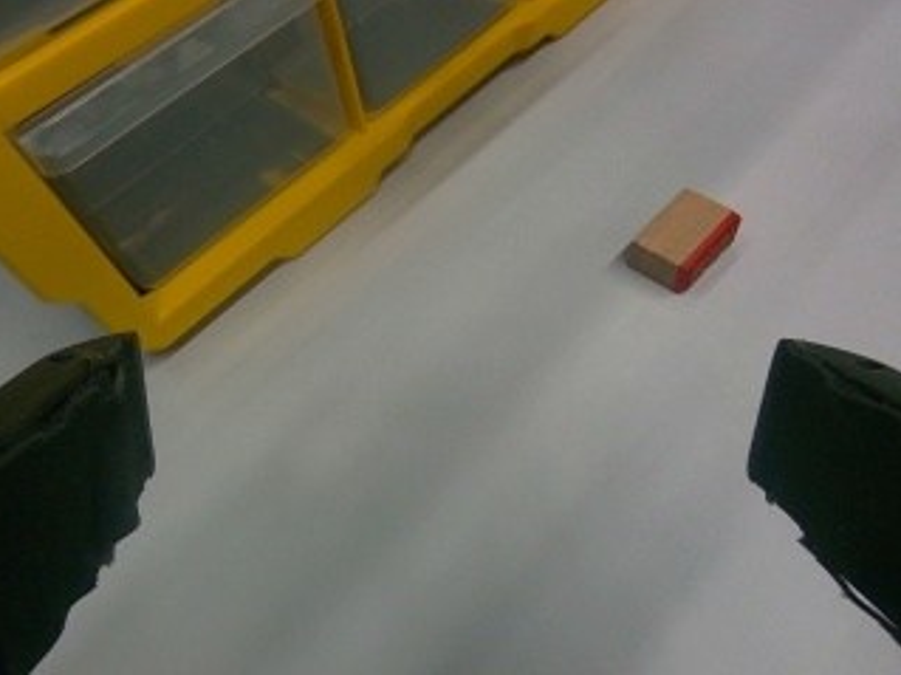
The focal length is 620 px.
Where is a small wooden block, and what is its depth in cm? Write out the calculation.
Pixel: (684, 238)
Edge pixels: (647, 275), (719, 203)
Span in the image = √((719 - 647)² + (275 - 203)²) = 102 px
Actual span ≈ 3.8 cm
Depth = focal length · actual span / span in the image = 620 · 3.8 / 102 = 23.1 cm
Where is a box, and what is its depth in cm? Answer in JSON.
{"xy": [182, 136], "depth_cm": 21.1}
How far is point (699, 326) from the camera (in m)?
0.223
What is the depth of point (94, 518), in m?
0.074
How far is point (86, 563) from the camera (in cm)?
7.2
